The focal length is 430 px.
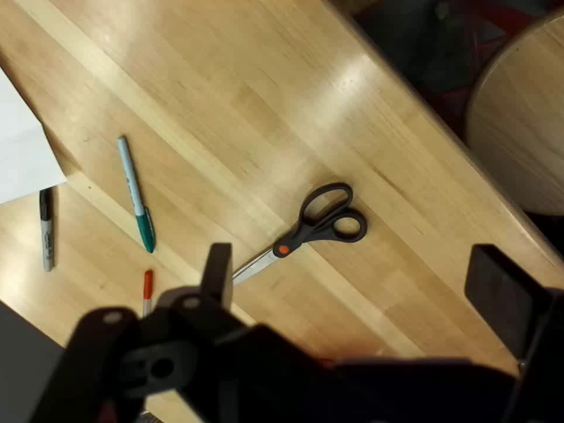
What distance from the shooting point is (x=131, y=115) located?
43.1 cm

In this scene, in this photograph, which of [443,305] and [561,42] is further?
[561,42]

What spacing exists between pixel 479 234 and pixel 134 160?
35.7 centimetres

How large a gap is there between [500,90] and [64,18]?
654 millimetres

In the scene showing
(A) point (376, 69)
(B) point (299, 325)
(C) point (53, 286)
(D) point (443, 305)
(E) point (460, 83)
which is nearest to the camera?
(A) point (376, 69)

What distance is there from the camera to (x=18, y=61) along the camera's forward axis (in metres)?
0.43

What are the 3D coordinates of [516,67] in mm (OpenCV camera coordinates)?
(377, -233, 704)

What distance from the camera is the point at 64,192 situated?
1.619 feet

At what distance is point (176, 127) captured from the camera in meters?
0.43

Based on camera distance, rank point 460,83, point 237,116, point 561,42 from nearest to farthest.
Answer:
point 237,116 < point 561,42 < point 460,83

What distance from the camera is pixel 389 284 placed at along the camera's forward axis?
46.7 centimetres

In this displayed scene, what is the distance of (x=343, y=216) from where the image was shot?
1.411 ft

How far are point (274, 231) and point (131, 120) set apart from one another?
0.612 feet

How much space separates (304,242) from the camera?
1.493ft

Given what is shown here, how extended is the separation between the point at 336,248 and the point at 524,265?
183 millimetres

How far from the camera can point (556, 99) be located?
713 millimetres

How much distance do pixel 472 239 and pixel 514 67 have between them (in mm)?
427

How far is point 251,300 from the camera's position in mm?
517

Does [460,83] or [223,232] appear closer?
[223,232]

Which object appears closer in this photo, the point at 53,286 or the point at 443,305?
the point at 443,305

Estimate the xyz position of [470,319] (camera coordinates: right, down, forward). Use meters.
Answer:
(0.204, 0.117, 0.471)

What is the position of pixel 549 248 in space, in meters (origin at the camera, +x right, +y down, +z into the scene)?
(0.257, 0.036, 0.421)

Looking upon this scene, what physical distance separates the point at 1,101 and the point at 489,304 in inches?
19.50
